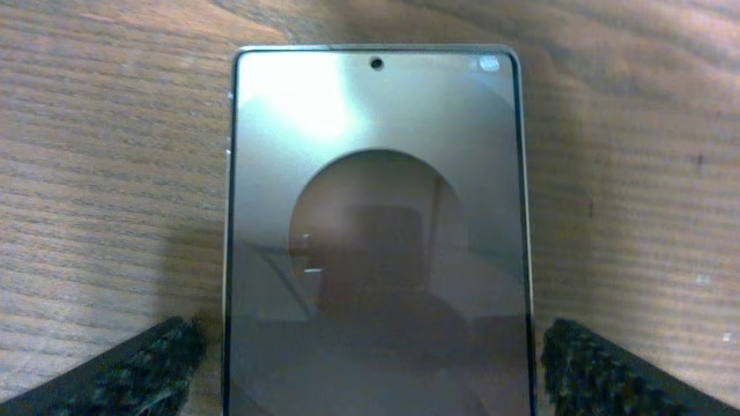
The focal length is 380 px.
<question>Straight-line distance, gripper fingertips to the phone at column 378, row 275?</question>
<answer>1.7 cm</answer>
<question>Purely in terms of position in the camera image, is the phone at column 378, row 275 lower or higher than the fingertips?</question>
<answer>higher</answer>
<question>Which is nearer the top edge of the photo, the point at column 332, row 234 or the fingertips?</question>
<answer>the point at column 332, row 234</answer>
